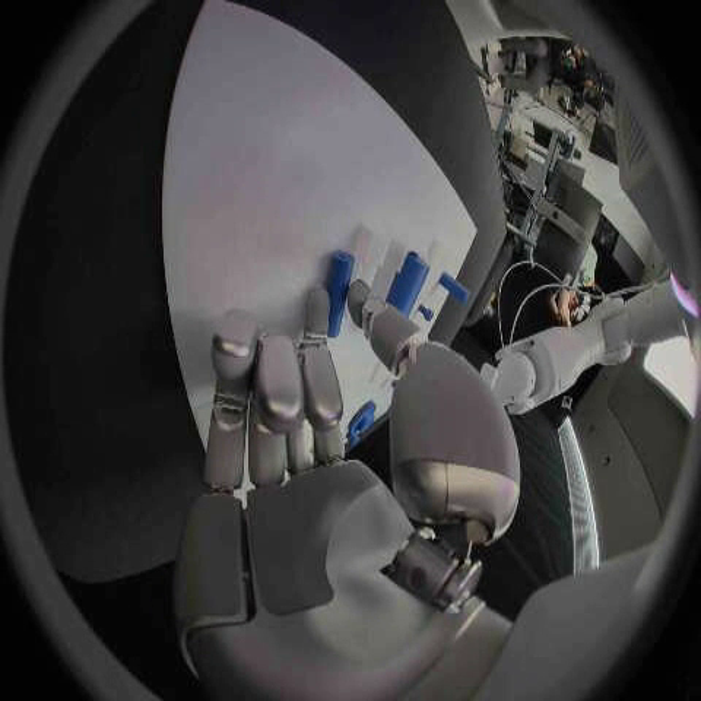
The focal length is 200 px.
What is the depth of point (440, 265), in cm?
22.8
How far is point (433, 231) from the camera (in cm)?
18.0
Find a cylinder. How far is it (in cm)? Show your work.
Pixel: (405, 281)
Edge pixels: (394, 277), (421, 289)
Size in the image = sqrt((421 - 394)^2 + (289 - 277)^2) = 30 px
Actual size: about 2.4 cm
Depth = focal length * actual size / size in the image = 200 * 2.4 / 30 = 16.0 cm
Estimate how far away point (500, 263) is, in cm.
98.8
